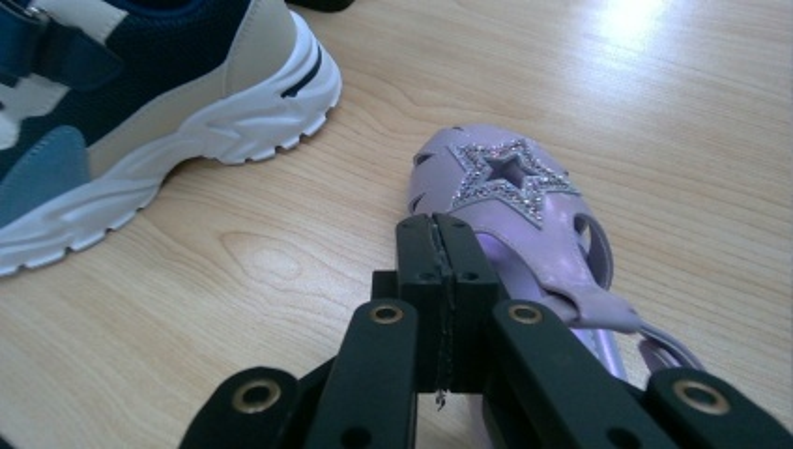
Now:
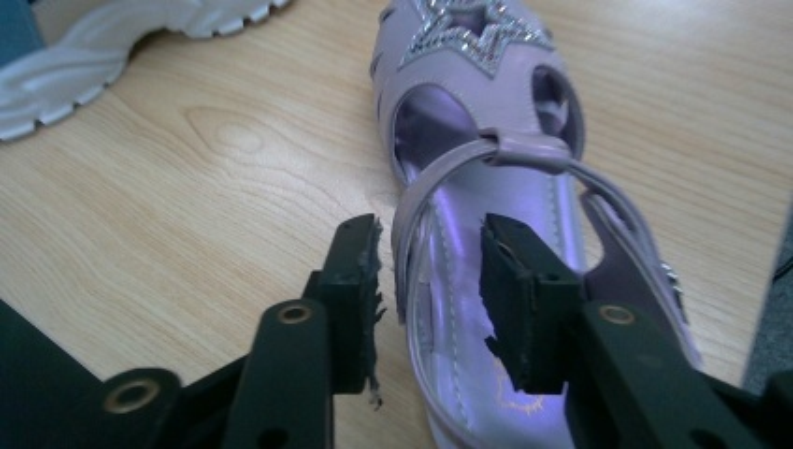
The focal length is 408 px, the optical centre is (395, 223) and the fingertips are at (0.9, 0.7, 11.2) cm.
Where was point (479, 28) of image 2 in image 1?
[517, 179]
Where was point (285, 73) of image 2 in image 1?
[317, 199]
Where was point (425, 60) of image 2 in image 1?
[474, 208]
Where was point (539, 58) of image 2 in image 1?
[575, 208]
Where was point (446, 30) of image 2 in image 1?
[489, 181]
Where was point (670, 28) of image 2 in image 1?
[656, 159]
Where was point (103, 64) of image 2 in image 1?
[140, 191]
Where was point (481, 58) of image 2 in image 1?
[527, 210]
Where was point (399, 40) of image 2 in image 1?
[443, 185]
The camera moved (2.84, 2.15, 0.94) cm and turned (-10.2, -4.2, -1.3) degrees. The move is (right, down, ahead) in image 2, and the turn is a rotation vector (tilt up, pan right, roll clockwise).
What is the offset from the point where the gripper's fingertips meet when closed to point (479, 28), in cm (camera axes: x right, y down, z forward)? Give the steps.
Match in image 1: (517, 179)
Lens distortion: small
With the camera's turn undone = (517, 179) rotated by (10.2, 4.2, 1.3) degrees = (557, 104)
Disparity in x = 557 - 479 = 78 px
Pixels from centre = 557 - 395 = 162 px
Depth = (focal length · move right - pixels from centre · move ahead) / disparity = (408 · 2.84 - 162 · 0.94) / 78 = (1158.72 - 152.28) / 78 = 1006.44 / 78 = 12.9 cm
Right of the camera = (x - centre x) · depth / focal length = (479 - 395) · 12.9 / 408 = 2.7 cm
Down from the camera = (y - centre y) · depth / focal length = (28 - 223) · 12.9 / 408 = -6.2 cm
Offset = (right, down, depth) - fingertips = (2.7, -6.2, 12.9) - (0.9, 0.7, 11.2) = (1.8, -6.9, 1.7) cm
Between the fingers? no
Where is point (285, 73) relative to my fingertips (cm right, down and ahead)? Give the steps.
Match in image 1: (317, 199)
Lens distortion: small
With the camera's turn undone = (317, 199) rotated by (10.2, 4.2, 1.3) degrees = (347, 124)
Disparity in x = 347 - 285 = 62 px
Pixels from centre = 347 - 395 = -48 px
Depth = (focal length · move right - pixels from centre · move ahead) / disparity = (408 · 2.84 - (-48) · 0.94) / 62 = (1158.72 - (-45.12)) / 62 = 1203.84 / 62 = 19.4 cm
Right of the camera = (x - centre x) · depth / focal length = (285 - 395) · 19.4 / 408 = -5.2 cm
Down from the camera = (y - centre y) · depth / focal length = (73 - 223) · 19.4 / 408 = -7.1 cm
Offset = (right, down, depth) - fingertips = (-5.2, -7.1, 19.4) - (0.9, 0.7, 11.2) = (-6.1, -7.8, 8.2) cm
Between the fingers? no
